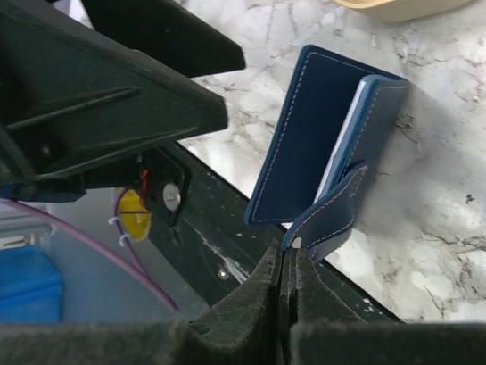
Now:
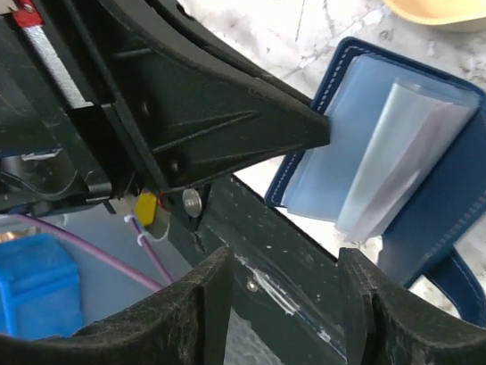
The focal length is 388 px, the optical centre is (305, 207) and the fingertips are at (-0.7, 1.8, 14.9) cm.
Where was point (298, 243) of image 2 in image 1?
[265, 227]
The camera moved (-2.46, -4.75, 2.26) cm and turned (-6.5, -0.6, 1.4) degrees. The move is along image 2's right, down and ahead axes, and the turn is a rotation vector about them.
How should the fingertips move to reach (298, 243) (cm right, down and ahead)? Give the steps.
Same point in image 1: (265, 227)
Lens distortion: small
Without the rotation = (265, 227) rotated by (6.5, 0.6, -1.4) degrees = (269, 184)
Parallax in y = 184 − 243 = -59 px
Pixels from centre = 184 − 207 = -23 px
Depth = (focal length × move down − pixels from centre × move ahead) / parallax = (388 × (-4.75) − (-23) × 2.26) / (-59) = (-1843 − (-51.98)) / (-59) = -1791.02 / (-59) = 30.4 cm
Right of the camera = (x − centre x) × depth / focal length = (298 − 305) × 30.4 / 388 = -0.5 cm
Down from the camera = (y − centre y) × depth / focal length = (243 − 207) × 30.4 / 388 = 2.8 cm
Offset = (right, down, depth) − fingertips = (-0.5, 2.8, 30.4) − (-0.7, 1.8, 14.9) = (0.2, 1.0, 15.5) cm
Between the fingers? no
